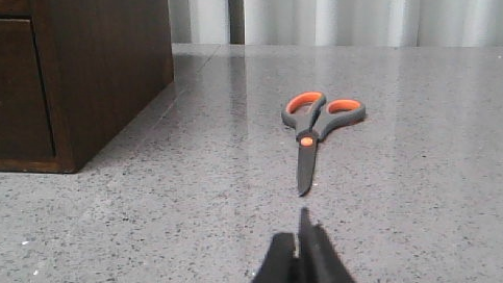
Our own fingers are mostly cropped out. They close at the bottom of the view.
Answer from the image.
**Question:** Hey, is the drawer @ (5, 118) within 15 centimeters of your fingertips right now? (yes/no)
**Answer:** No

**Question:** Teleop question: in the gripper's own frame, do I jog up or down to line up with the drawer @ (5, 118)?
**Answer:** Down

